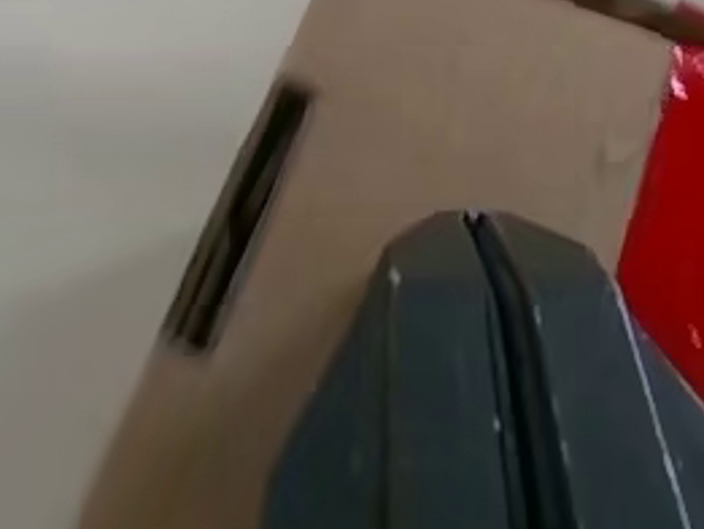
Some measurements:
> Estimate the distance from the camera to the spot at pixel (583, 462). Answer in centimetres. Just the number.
6.2
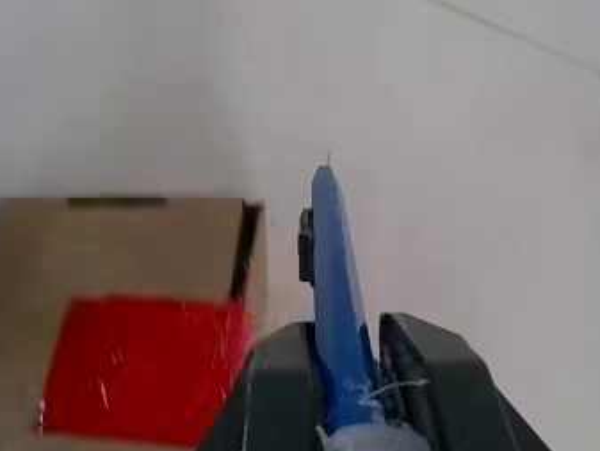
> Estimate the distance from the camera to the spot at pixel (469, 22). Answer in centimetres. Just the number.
35.7
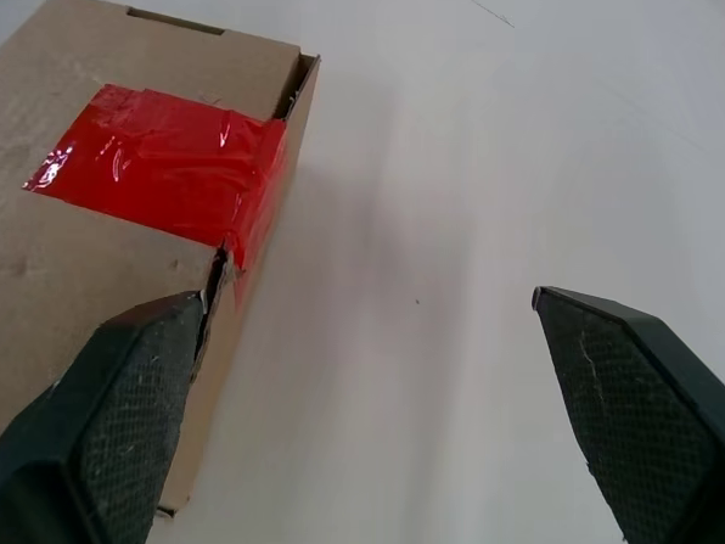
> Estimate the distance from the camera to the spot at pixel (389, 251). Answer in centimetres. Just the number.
19.7
